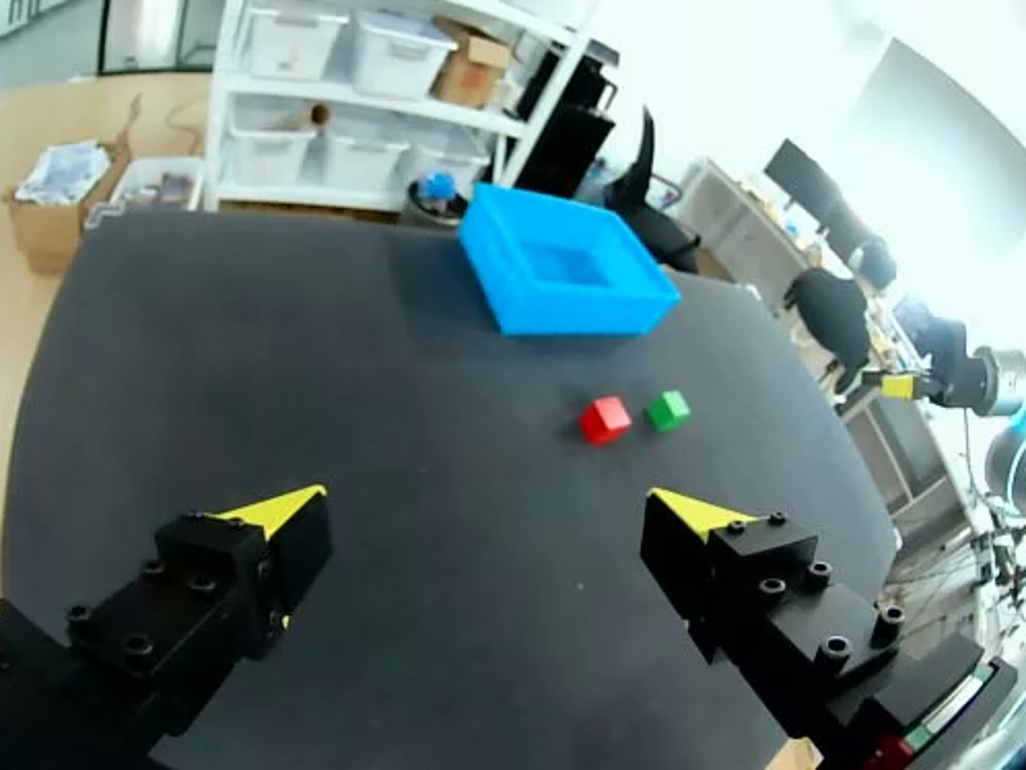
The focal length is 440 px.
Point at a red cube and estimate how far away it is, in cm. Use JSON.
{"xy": [602, 423], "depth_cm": 36.3}
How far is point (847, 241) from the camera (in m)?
2.065
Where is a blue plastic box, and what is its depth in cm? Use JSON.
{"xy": [561, 268], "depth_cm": 55.2}
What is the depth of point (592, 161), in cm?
181.7
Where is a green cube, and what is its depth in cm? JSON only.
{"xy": [666, 412], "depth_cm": 41.6}
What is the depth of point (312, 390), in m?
0.295
